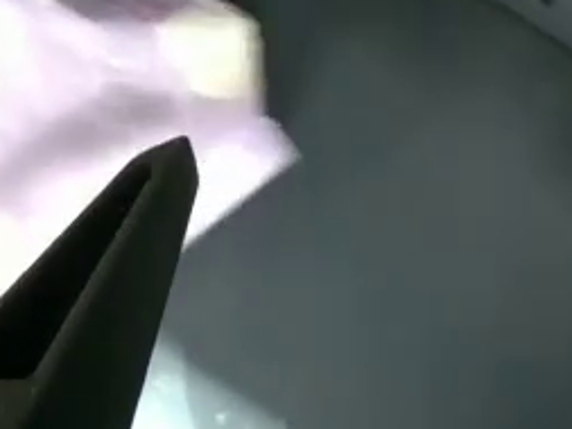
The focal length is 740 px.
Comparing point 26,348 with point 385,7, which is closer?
point 26,348

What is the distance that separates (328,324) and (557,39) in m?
0.112

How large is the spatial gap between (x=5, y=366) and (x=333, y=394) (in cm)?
12.3

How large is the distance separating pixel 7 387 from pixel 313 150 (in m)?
0.144

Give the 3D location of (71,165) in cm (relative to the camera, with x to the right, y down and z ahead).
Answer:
(-5.6, -1.3, 21.5)

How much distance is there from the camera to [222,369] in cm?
20.5

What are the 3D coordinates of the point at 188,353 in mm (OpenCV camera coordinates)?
(-24, 37, 206)

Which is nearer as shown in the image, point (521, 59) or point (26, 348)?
point (26, 348)

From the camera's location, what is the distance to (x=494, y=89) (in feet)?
0.744

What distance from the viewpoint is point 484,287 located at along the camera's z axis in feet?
0.700

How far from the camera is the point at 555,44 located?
22.8 centimetres

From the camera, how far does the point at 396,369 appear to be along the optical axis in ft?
0.678

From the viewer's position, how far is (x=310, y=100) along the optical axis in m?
0.224

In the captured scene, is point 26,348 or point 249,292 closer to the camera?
point 26,348

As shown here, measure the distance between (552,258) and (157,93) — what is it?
0.125 meters

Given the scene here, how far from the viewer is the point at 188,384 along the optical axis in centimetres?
20.5

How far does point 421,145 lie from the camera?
22.3 cm

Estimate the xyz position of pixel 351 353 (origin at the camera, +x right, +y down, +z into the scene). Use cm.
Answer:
(1.9, 3.8, 20.7)

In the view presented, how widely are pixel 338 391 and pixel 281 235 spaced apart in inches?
1.80

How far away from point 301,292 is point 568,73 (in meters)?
0.109

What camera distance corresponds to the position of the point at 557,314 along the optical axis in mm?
212
